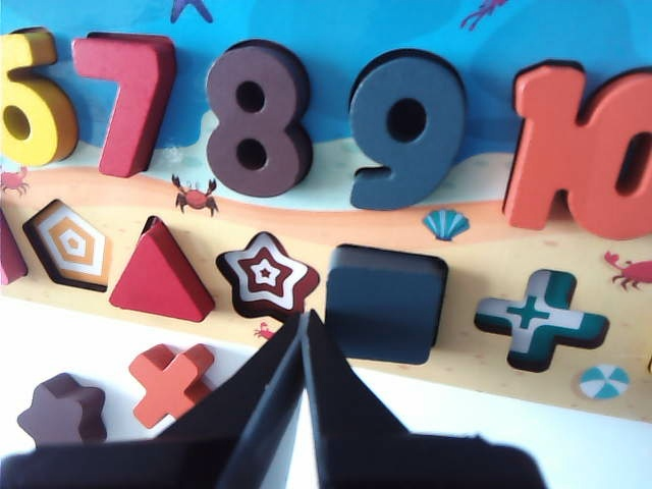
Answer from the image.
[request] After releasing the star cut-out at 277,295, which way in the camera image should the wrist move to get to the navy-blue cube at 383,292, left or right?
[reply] Right.
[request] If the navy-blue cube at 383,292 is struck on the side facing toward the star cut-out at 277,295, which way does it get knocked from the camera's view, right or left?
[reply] Right.
